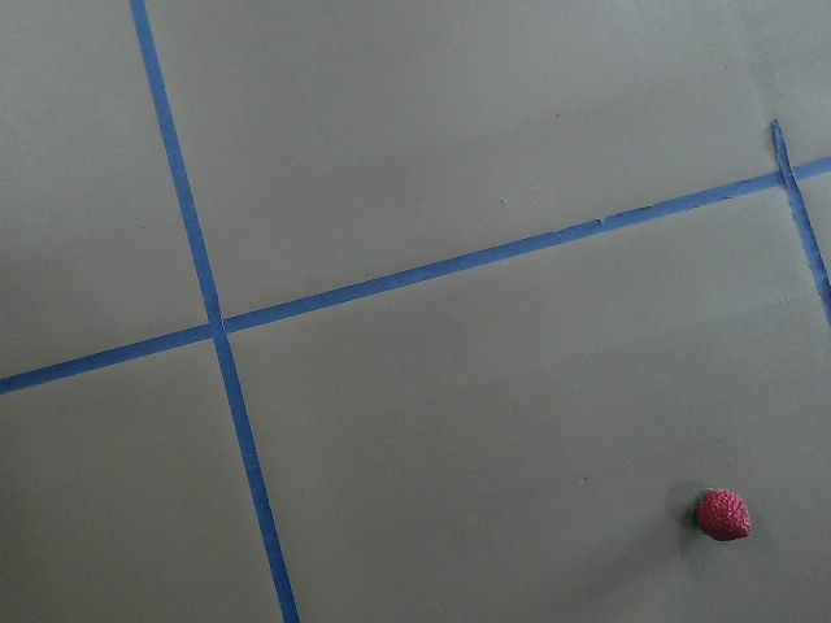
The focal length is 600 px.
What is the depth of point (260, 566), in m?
0.387
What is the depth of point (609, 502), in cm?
39.3
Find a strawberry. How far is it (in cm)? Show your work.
Pixel: (719, 513)
Endpoints: (722, 489), (722, 540)
Apparent size = 540 − 489 = 51 px
Real size ≈ 3.0 cm
Depth = focal length × real size / apparent size = 600 × 3.0 / 51 = 35.3 cm
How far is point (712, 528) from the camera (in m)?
0.373
